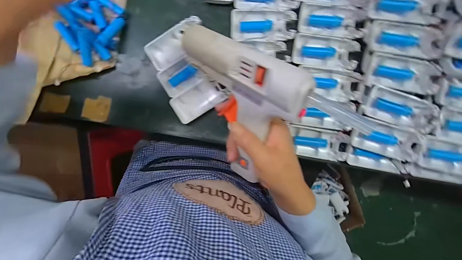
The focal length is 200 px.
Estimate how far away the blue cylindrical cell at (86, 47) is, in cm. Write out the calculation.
Opposite edges: (84, 28), (87, 66)
Real span ≈ 5.7 cm
Apparent span = √((87 − 84)² + (66 − 28)²) = 38 px
Depth = focal length × real span / apparent span = 200 × 5.7 / 38 = 30.0 cm
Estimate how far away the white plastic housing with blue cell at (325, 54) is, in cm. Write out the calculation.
Opposite edges: (293, 42), (360, 51)
Real span ≈ 10.1 cm
Apparent span = √((360 − 293)² + (51 − 42)²) = 68 px
Depth = focal length × real span / apparent span = 200 × 10.1 / 68 = 29.7 cm
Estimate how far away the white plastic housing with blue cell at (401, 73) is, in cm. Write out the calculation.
Opposite edges: (361, 63), (440, 77)
Real span ≈ 11.2 cm
Apparent span = √((440 − 361)² + (77 − 63)²) = 80 px
Depth = focal length × real span / apparent span = 200 × 11.2 / 80 = 28.0 cm
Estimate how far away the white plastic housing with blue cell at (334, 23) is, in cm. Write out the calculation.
Opposite edges: (298, 24), (363, 31)
Real span ≈ 9.6 cm
Apparent span = √((363 − 298)² + (31 − 24)²) = 65 px
Depth = focal length × real span / apparent span = 200 × 9.6 / 65 = 29.5 cm
